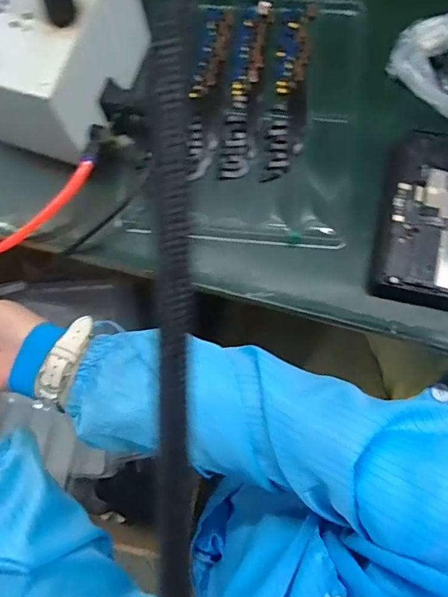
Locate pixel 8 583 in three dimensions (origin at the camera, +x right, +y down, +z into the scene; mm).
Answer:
(-152, 202, 316)

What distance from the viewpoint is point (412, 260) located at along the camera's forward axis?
40.8 centimetres

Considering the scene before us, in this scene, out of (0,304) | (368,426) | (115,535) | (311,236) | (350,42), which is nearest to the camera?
(368,426)

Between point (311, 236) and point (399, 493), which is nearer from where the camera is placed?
point (399, 493)

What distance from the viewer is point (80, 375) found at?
31.5cm

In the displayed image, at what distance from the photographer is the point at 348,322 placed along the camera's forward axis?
0.432 m

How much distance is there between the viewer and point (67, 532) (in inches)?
13.60

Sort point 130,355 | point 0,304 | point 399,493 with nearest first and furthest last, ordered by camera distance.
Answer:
point 399,493 → point 130,355 → point 0,304

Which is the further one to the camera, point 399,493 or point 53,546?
point 53,546

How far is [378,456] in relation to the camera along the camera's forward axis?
0.892 feet

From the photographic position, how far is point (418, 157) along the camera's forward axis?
43.9 cm

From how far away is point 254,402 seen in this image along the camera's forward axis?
30.8 cm

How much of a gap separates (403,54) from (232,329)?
0.396 metres

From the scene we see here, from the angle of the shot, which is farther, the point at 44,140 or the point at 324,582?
the point at 44,140

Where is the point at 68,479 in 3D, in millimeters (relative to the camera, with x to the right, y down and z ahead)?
(-203, 238, 596)

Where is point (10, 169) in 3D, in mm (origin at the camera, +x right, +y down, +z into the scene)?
(-222, -132, 503)

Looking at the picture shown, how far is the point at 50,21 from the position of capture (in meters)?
0.406

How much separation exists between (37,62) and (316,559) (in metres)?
0.432

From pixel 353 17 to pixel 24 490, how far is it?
0.537 m

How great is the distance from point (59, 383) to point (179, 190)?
233 millimetres

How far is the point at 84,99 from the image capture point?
17.31 inches

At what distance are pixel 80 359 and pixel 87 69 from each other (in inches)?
10.54

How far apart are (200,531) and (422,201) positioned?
0.428 m
